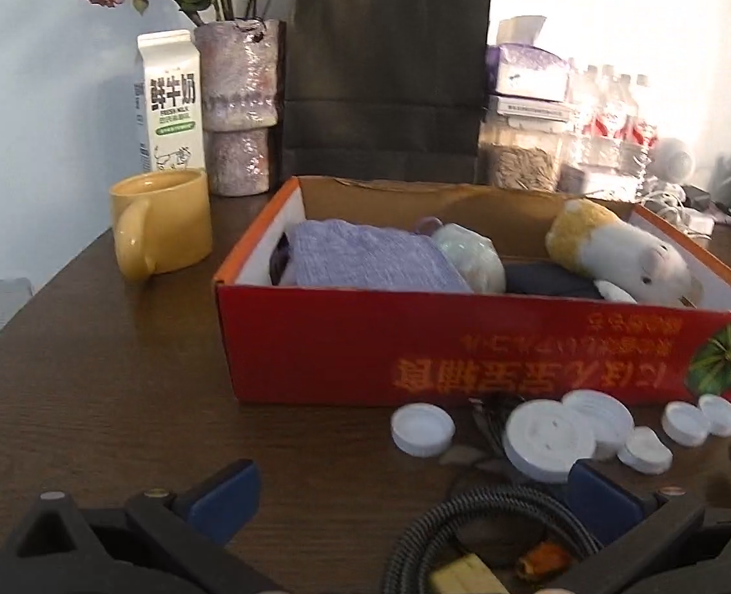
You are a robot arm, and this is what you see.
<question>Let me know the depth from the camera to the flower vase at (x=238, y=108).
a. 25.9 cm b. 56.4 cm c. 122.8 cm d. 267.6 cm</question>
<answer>b</answer>
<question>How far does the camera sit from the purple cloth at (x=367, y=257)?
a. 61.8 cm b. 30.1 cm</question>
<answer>b</answer>
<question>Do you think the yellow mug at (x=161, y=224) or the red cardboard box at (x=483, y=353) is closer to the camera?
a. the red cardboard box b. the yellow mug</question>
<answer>a</answer>
